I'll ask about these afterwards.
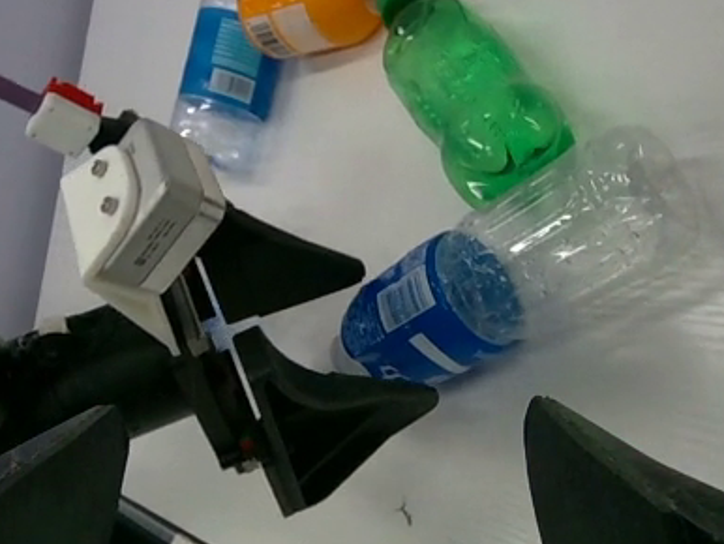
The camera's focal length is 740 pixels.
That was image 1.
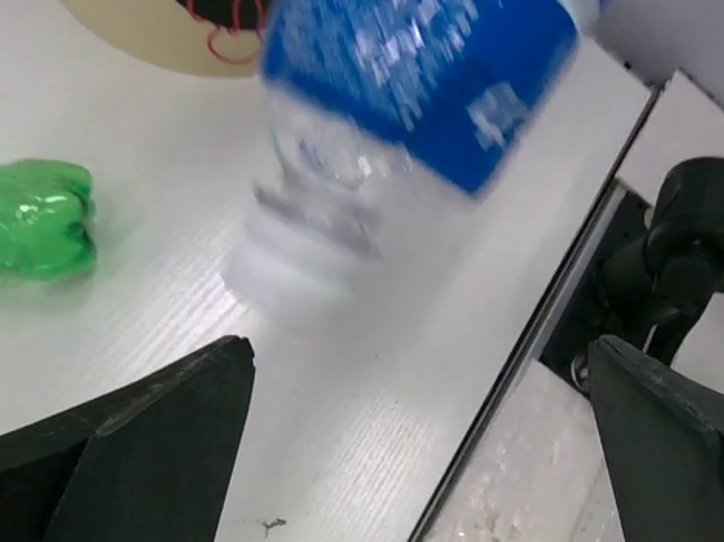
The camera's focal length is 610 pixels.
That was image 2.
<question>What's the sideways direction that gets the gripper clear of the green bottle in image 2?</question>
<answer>right</answer>
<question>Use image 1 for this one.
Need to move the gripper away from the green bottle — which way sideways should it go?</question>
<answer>left</answer>
